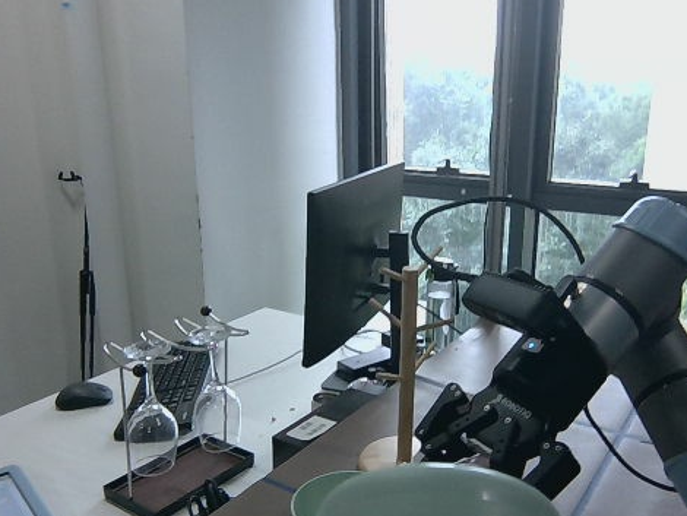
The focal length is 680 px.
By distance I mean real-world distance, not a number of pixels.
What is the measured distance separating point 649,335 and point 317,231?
2.335 feet

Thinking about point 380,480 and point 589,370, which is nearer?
point 380,480

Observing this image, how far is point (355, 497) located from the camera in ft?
0.432

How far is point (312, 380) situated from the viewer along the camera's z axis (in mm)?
1464

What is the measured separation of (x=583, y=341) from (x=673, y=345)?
0.345 feet

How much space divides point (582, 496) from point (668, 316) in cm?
43.6

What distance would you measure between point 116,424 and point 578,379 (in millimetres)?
1042

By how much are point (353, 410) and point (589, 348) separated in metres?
0.752

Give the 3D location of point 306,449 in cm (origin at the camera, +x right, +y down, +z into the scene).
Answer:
(-5.6, 28.6, 100.7)

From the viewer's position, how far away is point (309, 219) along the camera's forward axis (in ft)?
3.839

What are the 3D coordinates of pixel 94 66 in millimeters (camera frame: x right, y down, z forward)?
(-876, -673, 2494)

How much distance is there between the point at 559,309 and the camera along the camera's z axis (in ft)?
1.627

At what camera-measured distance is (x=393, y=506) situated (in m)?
0.125

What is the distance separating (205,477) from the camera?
1.095 metres

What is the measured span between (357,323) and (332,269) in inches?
7.05

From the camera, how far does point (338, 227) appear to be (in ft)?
4.112

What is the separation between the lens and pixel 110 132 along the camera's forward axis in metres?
2.567

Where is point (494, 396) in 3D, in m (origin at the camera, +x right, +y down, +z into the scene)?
(0.121, 0.111, 0.534)

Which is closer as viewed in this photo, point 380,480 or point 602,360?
point 380,480

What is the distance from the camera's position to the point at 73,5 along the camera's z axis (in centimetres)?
241.6
